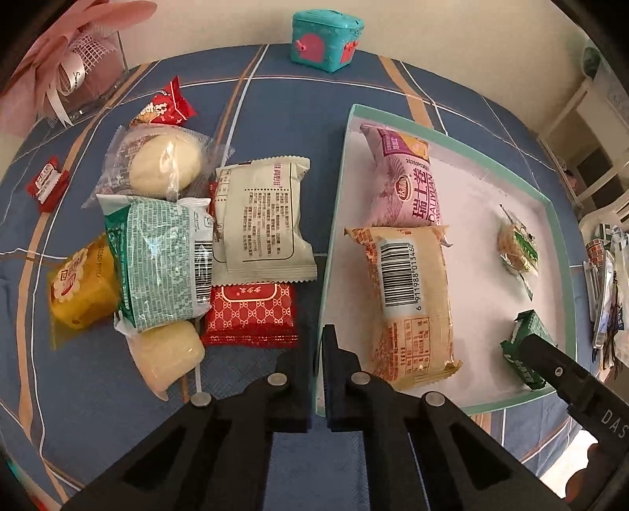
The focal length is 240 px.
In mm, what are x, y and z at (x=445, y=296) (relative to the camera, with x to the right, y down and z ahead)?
(66, 13, 107)

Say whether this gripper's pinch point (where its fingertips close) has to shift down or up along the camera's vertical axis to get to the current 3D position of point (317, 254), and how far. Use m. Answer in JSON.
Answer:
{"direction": "up", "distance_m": 0.045}

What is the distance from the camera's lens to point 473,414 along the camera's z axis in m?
0.13

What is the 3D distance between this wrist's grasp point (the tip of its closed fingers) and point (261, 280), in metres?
0.04

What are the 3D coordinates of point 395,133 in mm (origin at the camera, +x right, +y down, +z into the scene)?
(61, -101, 151)

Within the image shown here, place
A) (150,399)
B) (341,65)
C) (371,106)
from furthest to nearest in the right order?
(341,65) → (371,106) → (150,399)

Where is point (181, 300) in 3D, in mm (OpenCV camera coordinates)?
(-64, 15, 105)

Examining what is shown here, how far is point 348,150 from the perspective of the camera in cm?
18.6

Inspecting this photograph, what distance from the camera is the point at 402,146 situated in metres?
0.14

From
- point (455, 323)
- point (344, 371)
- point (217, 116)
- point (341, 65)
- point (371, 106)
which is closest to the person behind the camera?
point (344, 371)

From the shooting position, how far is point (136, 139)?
11.7 centimetres

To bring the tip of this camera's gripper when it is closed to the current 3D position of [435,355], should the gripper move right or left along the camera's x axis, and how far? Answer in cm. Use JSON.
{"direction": "right", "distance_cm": 6.0}

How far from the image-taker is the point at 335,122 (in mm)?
198

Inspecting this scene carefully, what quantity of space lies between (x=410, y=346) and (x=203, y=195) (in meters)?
0.16

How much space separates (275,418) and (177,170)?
14.6 centimetres

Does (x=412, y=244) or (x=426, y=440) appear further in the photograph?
(x=412, y=244)

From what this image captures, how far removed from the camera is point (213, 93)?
0.648ft

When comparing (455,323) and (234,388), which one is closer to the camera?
(234,388)

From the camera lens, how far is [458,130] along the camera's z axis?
9.11 inches

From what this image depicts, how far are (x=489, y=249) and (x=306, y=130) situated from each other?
0.20 meters

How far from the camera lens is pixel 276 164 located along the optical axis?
0.14 metres

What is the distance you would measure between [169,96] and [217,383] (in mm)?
235

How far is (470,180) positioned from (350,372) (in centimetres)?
23.4

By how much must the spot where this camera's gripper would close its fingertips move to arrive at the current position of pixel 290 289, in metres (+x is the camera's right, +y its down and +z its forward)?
(-0.013, -0.023, 0.008)

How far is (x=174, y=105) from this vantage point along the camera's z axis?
145mm

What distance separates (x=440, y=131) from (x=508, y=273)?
178mm

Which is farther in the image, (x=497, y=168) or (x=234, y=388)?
(x=497, y=168)
